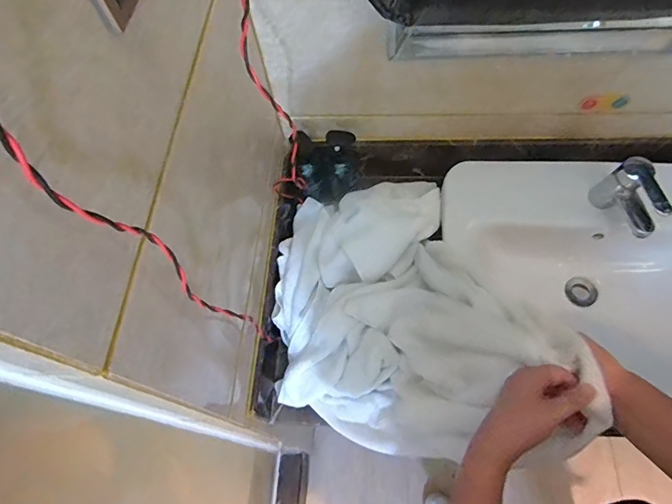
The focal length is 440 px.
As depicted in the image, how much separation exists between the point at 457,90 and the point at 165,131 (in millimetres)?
550

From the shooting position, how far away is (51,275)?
278 millimetres

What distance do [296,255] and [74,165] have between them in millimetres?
494

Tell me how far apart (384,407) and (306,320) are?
181mm

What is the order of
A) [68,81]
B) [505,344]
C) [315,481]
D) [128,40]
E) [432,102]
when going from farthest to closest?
[315,481] > [432,102] > [505,344] > [128,40] > [68,81]

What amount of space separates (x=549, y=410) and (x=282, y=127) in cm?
64.3

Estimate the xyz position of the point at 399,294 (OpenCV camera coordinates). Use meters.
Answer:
(0.098, 0.065, 0.677)

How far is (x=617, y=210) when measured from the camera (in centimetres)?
75.3

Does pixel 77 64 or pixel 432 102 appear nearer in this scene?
pixel 77 64

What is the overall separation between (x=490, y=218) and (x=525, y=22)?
0.324 metres

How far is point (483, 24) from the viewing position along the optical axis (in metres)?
0.621

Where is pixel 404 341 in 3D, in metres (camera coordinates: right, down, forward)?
(0.104, 0.136, 0.668)

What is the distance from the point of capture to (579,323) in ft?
2.696

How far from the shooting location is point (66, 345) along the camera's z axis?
0.288 m

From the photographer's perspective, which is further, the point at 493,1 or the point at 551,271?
the point at 551,271

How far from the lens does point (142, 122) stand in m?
0.379

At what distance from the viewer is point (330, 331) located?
2.312 ft

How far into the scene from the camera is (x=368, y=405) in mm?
688

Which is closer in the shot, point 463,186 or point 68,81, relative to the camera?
point 68,81

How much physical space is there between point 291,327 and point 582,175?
58.2 cm

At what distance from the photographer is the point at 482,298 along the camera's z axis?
58.0 centimetres

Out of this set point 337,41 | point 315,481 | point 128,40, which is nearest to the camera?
point 128,40

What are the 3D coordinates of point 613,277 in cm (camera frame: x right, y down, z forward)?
(51.5, 4.7, 80.3)
